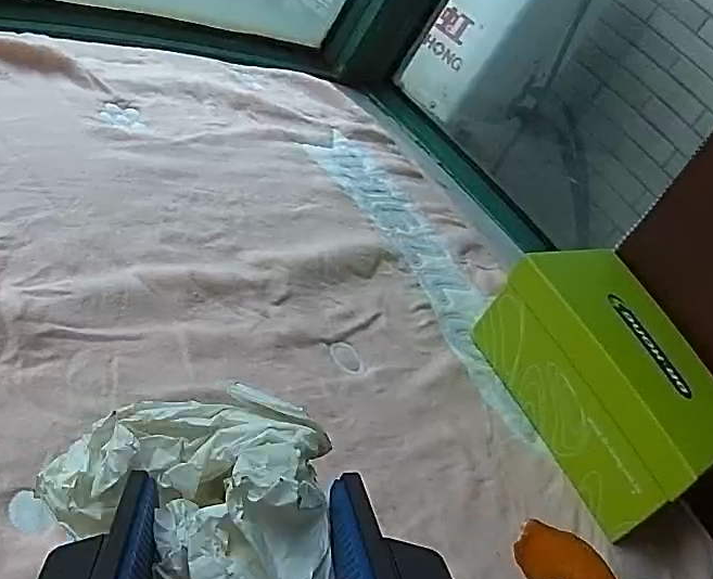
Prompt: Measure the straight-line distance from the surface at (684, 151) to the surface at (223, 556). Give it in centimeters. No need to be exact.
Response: 127 cm

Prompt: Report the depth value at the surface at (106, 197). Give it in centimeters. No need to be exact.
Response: 42 cm

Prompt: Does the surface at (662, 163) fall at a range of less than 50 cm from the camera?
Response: no

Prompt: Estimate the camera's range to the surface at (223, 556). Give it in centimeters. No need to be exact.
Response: 11 cm

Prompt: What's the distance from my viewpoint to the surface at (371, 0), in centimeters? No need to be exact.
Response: 82 cm

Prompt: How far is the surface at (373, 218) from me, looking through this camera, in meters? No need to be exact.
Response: 0.61 m

